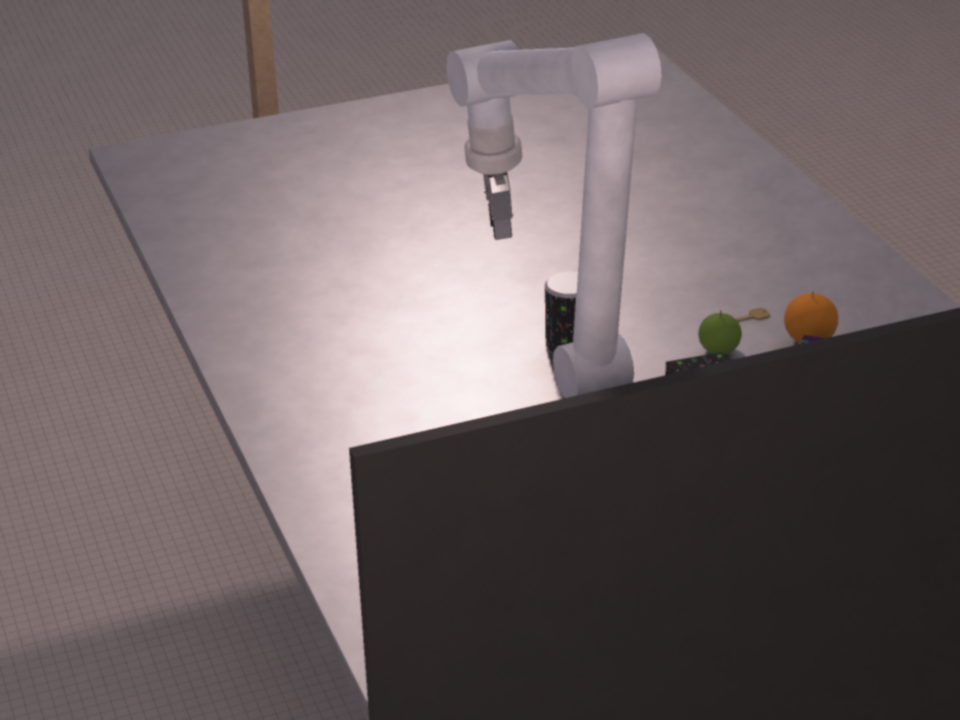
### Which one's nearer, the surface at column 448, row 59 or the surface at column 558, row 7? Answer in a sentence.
The surface at column 448, row 59 is nearer.

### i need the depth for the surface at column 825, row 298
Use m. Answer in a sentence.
It's roughly 3.04 m from the lens.

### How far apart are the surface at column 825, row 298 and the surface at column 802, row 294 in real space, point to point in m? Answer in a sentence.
My estimate is 0.04 m.

